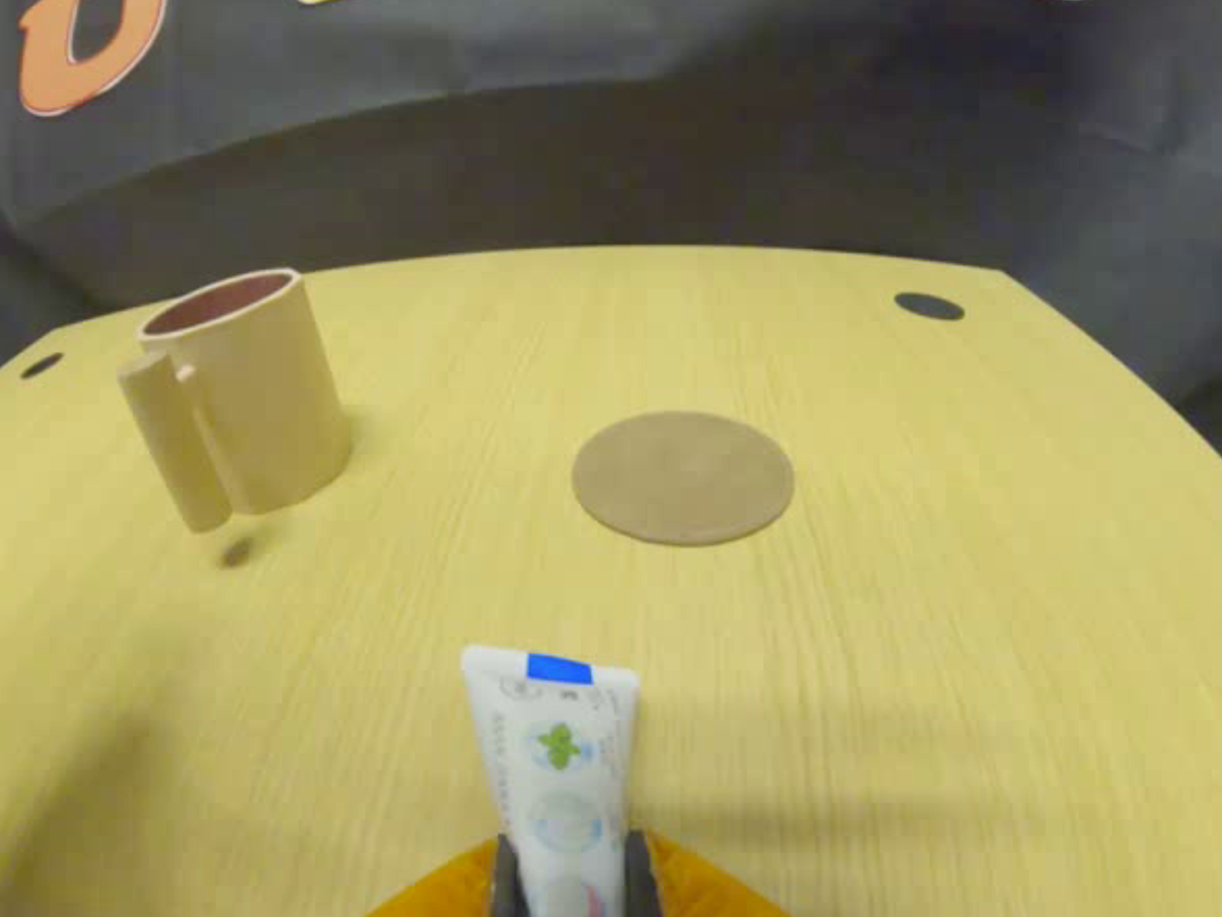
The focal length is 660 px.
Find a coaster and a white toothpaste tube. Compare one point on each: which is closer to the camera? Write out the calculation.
Coaster: at (677, 471), depth: about 28.5 cm
White toothpaste tube: at (557, 752), depth: about 14.6 cm
Compare the depths: 14.6 < 28.5
Closer to the camera: white toothpaste tube
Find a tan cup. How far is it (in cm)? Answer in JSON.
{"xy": [225, 384], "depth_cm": 22.5}
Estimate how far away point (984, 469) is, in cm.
28.3
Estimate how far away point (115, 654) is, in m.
0.220
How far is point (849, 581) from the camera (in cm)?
23.3
